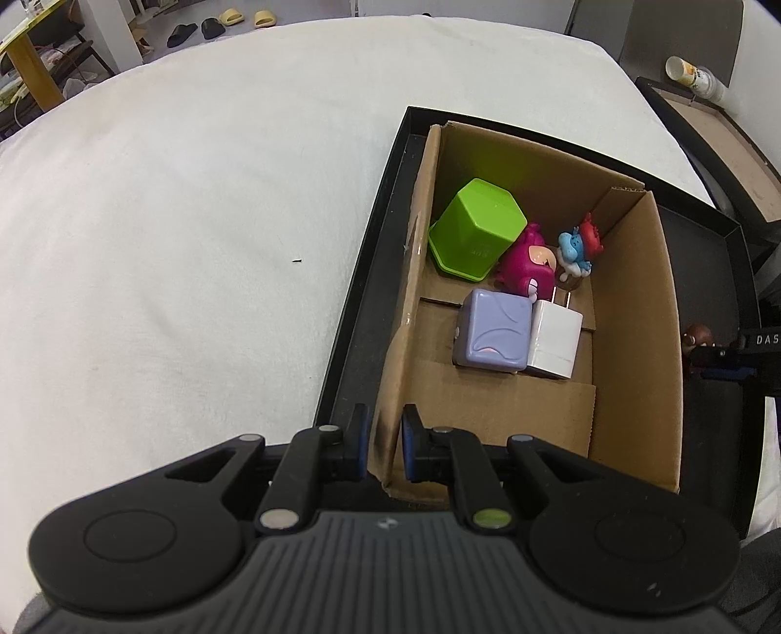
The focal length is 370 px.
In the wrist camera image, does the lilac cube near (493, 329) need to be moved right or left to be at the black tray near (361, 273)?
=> left
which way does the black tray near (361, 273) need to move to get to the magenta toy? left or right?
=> right
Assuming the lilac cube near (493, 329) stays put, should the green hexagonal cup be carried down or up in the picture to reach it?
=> down
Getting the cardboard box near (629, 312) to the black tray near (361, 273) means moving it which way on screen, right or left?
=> left
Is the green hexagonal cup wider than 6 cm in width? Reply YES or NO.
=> NO
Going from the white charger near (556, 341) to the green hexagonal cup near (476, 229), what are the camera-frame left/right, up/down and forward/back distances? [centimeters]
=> left: 5.8 cm, then up: 6.7 cm, then back: 1.4 cm
